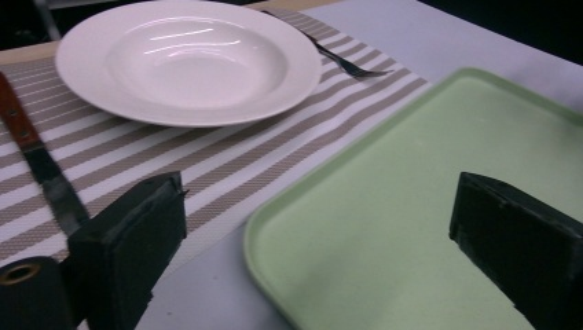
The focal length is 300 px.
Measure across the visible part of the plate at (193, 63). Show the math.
Real span ≈ 20.7 cm
Edges: (57, 63), (321, 63)
Span in the image = 321 − 57 = 264 px
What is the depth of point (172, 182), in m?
0.09
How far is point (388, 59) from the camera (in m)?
0.37
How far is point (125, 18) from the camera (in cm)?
28.1
